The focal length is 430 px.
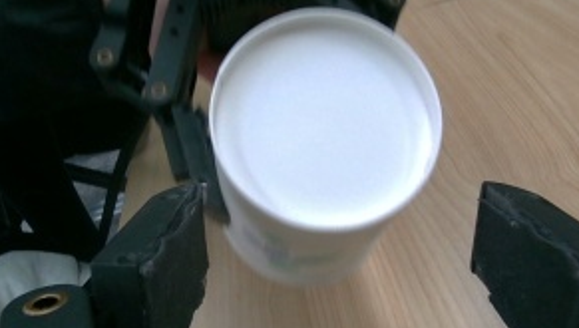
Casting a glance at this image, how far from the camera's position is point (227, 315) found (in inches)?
10.08

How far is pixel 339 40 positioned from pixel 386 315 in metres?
0.161

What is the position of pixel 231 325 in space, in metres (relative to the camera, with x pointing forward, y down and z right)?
(0.250, 0.095, -0.034)

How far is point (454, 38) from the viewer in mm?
389

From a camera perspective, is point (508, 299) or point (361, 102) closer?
point (508, 299)

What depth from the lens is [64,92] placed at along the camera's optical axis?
1.028 feet

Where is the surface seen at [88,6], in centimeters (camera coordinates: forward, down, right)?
(26.6, -9.3, -11.9)

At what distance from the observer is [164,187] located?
365mm

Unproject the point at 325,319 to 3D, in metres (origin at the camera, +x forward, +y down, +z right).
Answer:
(0.234, 0.086, 0.020)

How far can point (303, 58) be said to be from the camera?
11.7 cm

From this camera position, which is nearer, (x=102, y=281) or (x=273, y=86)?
(x=102, y=281)

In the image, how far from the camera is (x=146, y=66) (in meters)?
0.161

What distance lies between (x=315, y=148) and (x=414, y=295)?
0.153 metres

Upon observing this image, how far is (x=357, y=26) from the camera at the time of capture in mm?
118

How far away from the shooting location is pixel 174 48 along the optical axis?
0.154 m

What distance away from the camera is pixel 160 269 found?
0.233 feet

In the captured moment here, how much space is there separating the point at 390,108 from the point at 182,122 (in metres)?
0.070

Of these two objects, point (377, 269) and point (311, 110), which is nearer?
point (311, 110)

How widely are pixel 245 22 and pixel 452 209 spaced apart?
164 millimetres

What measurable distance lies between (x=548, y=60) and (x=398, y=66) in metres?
0.279

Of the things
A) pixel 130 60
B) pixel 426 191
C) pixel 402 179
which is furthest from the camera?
pixel 426 191

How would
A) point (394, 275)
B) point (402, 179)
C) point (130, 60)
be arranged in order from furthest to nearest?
point (394, 275) → point (130, 60) → point (402, 179)

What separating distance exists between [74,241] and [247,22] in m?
0.338
